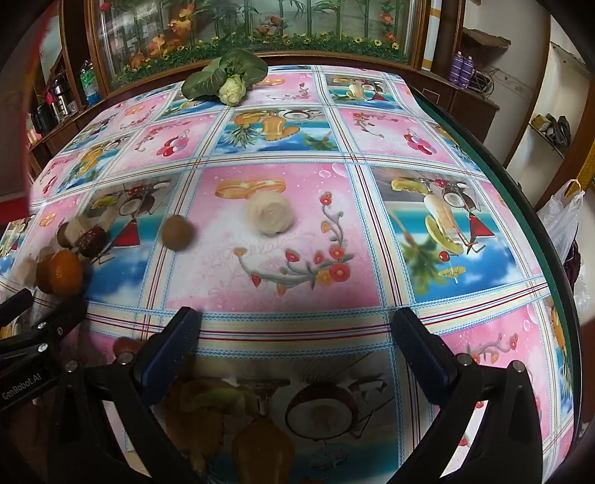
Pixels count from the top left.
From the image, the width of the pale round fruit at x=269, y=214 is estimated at 32 millimeters.
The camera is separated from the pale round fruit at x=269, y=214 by 153 millimeters.
